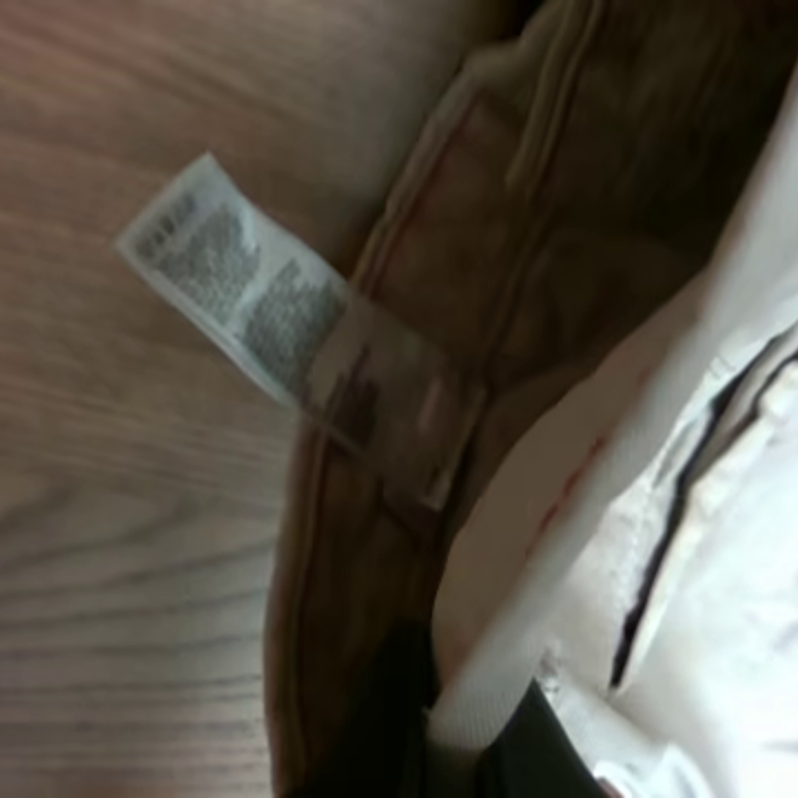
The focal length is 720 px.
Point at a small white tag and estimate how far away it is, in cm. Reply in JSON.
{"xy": [338, 362], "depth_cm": 18.2}
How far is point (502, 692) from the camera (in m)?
0.072
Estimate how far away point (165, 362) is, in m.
0.182
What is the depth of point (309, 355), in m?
0.182
